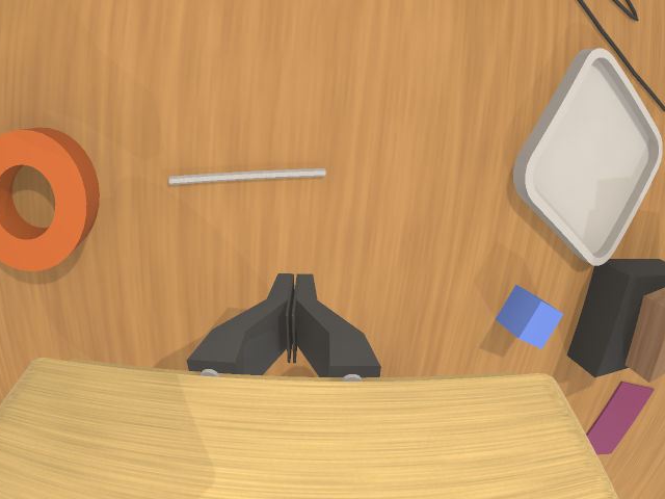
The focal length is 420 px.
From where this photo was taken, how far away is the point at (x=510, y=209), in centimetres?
Estimated at 21.8 cm.

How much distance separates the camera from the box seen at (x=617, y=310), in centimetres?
It's about 22.8 cm away.

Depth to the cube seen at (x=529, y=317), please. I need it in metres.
The depth is 0.216 m.

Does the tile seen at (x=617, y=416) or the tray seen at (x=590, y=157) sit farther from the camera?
It would be the tile.

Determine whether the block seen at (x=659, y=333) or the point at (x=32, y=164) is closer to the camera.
The point at (x=32, y=164), it seems.

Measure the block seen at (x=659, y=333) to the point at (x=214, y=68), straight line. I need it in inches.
It comes to 11.9 in.

